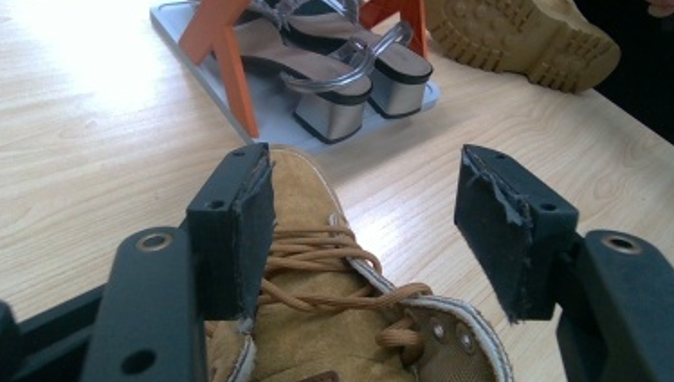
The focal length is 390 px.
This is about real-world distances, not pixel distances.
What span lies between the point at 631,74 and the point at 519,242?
0.690 m

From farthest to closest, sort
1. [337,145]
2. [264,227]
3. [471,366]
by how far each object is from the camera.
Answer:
[337,145]
[471,366]
[264,227]

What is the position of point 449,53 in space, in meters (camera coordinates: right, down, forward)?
(0.153, -0.188, 0.523)

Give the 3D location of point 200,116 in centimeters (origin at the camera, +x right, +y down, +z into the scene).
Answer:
(-12.2, -6.7, 34.8)

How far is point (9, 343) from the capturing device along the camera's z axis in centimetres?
5.7

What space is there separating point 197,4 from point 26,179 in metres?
0.271

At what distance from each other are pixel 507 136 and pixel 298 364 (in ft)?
1.282

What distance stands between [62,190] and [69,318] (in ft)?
0.831

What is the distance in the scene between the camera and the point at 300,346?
0.159 meters

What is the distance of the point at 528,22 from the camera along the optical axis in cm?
48.3

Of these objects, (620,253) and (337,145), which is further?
(337,145)

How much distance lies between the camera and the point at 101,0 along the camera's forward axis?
0.414 m

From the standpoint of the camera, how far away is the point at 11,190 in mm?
263

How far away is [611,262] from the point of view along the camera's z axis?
0.219ft

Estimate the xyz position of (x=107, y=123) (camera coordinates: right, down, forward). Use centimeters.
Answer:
(-18.8, -5.5, 31.7)

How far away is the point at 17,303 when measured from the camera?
0.224 meters

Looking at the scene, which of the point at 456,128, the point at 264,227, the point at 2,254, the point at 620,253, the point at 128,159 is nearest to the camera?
the point at 620,253

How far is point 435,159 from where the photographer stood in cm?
39.3

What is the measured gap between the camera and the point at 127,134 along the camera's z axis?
315mm

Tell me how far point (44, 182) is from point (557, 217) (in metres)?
0.317

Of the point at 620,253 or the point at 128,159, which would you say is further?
the point at 128,159

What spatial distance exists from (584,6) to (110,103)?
2.274ft

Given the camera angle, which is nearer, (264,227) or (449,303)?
(264,227)
